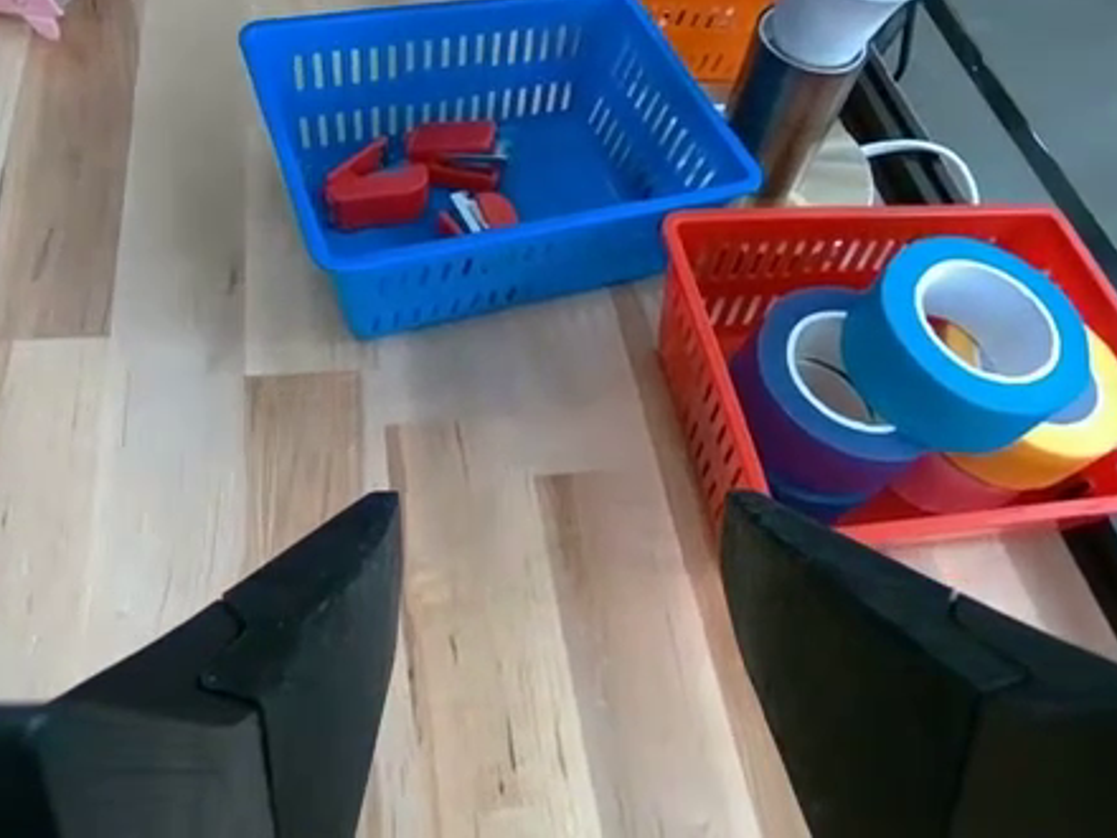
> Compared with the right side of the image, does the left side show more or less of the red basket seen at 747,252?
less
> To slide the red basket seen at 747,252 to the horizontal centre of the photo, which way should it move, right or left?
left
